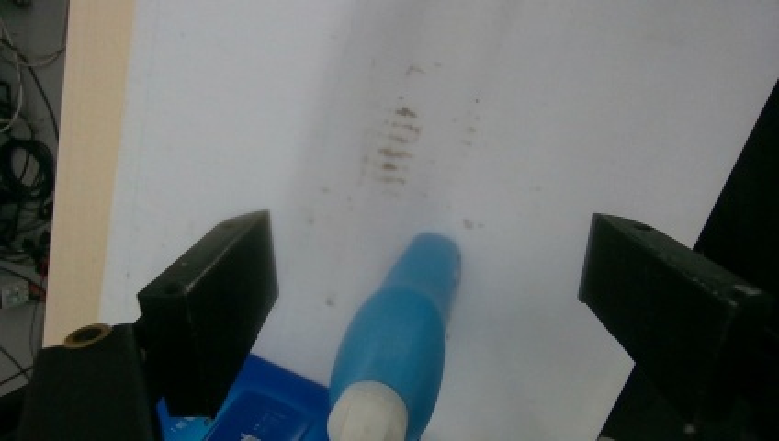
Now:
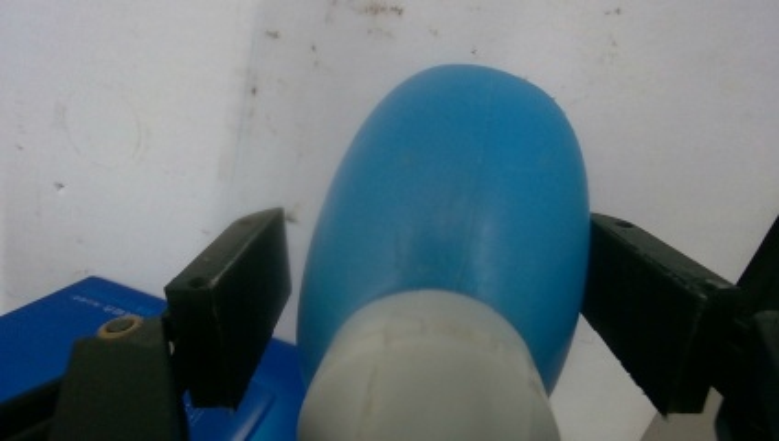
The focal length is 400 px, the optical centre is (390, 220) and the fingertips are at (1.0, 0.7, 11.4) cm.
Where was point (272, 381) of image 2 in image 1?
[311, 410]
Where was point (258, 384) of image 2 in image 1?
[299, 411]
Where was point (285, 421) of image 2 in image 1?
[318, 437]
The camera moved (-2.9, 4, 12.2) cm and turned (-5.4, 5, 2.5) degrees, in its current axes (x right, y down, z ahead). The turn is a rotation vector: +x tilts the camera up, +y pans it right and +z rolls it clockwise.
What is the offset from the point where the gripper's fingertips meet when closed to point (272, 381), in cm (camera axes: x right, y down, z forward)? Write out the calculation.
Match in image 1: (311, 410)
Lens distortion: small, but the point shifts too little to triangulate reliably
Depth by eye ≈ 23.1 cm
Right of the camera = (x - centre x) × depth / focal length = (272 - 390) × 23.1 / 400 = -6.8 cm
Down from the camera = (y - centre y) × depth / focal length = (381 - 220) × 23.1 / 400 = 9.3 cm
Offset = (right, down, depth) - fingertips = (-6.8, 9.3, 23.1) - (1.0, 0.7, 11.4) = (-7.8, 8.6, 11.7) cm
Would the fingertips close on that exact spot? no
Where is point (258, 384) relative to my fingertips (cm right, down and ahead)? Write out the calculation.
Match in image 1: (299, 411)
Lens distortion: small, but the point shifts too little to triangulate reliably
Depth by eye ≈ 22.7 cm
Right of the camera = (x - centre x) × depth / focal length = (258 - 390) × 22.7 / 400 = -7.5 cm
Down from the camera = (y - centre y) × depth / focal length = (384 - 220) × 22.7 / 400 = 9.3 cm
Offset = (right, down, depth) - fingertips = (-7.5, 9.3, 22.7) - (1.0, 0.7, 11.4) = (-8.5, 8.6, 11.3) cm
Would the fingertips close on that exact spot? no
